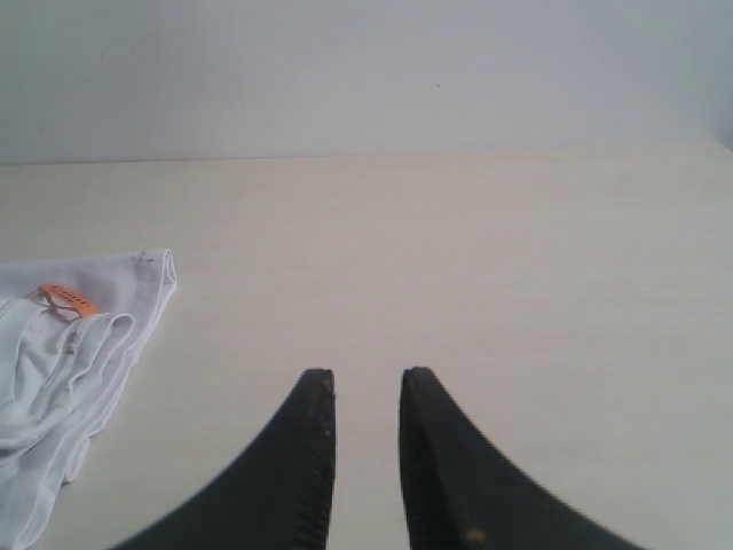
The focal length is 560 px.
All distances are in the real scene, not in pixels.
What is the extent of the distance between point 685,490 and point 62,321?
1.328 ft

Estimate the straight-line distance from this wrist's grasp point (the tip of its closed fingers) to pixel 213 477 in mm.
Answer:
229

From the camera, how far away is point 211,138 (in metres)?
0.665

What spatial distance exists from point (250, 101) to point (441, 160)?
0.748 ft

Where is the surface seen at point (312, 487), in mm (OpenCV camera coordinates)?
(-7, 32, 79)

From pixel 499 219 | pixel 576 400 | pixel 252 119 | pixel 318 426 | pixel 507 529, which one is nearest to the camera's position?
pixel 507 529

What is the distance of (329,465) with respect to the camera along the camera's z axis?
0.105m

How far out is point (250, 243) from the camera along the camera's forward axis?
51.4cm

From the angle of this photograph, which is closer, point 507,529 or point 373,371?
point 507,529

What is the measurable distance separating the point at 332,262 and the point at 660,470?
0.279 metres

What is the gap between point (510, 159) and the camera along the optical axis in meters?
0.649

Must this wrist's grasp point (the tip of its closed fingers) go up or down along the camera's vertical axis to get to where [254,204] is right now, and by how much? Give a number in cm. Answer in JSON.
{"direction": "up", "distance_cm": 8.4}

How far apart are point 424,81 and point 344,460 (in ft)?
1.436

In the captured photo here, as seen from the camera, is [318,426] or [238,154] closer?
[318,426]

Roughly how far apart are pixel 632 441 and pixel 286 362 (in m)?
0.217

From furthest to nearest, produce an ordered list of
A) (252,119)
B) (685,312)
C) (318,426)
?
(252,119), (685,312), (318,426)

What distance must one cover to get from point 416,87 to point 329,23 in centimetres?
11.6

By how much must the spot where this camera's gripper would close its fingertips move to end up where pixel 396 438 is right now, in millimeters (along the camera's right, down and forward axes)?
(17, 74, 211)

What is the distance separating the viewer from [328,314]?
42.8 cm

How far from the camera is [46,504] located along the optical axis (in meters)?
0.300

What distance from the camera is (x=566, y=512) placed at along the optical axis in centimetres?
6.8

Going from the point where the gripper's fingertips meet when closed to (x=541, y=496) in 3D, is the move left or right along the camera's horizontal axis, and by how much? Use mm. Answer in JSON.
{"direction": "right", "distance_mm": 21}

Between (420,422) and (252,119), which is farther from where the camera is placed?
(252,119)

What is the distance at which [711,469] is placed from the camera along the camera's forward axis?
309 mm

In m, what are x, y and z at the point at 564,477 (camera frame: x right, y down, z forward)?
(0.108, 0.121, 0.308)

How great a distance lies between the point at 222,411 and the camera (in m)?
0.351

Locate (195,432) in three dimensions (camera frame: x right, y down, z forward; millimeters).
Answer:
(-101, 107, 339)
